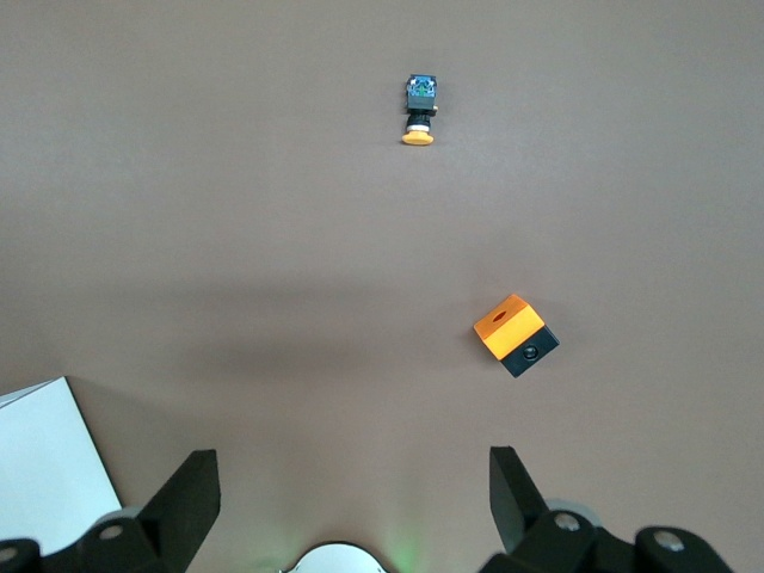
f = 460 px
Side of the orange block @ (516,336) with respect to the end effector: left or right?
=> Right!
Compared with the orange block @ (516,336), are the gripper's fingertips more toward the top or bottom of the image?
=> The gripper's fingertips are closer to the bottom edge than the orange block @ (516,336).
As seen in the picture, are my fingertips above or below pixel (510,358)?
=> The fingertips appear below pixel (510,358) in the picture.
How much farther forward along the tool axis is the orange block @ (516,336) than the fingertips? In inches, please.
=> About 15.5 inches, forward only.
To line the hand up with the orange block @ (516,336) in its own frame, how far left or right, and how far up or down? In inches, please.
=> The gripper should go 6.9 inches to the right and 1.7 inches down.
